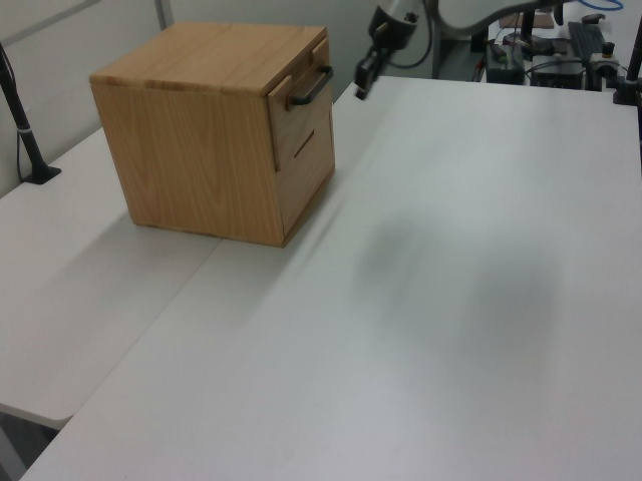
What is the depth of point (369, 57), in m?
1.053
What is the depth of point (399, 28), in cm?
101.1
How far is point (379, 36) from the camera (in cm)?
103.1
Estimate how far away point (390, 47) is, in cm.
103.9
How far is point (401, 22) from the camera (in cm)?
101.1
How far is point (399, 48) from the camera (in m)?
1.045
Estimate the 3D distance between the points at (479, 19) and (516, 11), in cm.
4.9
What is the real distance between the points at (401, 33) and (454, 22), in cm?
15.8
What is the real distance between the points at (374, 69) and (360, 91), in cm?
5.1
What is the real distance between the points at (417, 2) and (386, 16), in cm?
6.9
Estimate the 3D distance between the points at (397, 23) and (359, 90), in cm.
15.4
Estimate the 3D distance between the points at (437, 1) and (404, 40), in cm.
16.6
